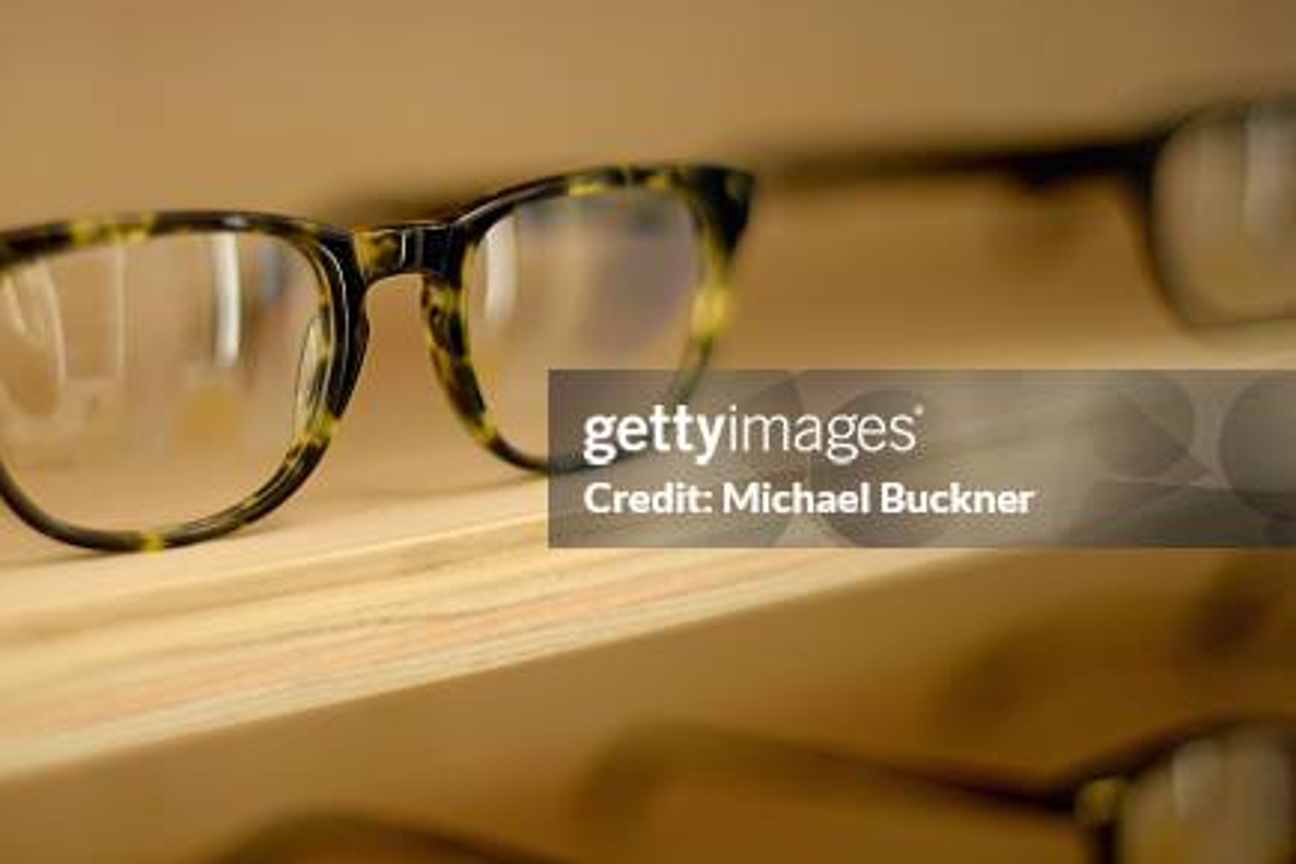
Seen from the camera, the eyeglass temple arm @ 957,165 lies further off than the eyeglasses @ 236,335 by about 0.126 m.
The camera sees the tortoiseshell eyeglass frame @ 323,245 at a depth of 0.346 m.
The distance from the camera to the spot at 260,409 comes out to 0.358 m.
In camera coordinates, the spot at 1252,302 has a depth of 0.429 m.
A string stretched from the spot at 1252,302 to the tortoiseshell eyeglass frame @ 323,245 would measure 0.179 m.
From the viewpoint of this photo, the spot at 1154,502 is 0.376 m away.
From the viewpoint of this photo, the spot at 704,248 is 0.386 m away.
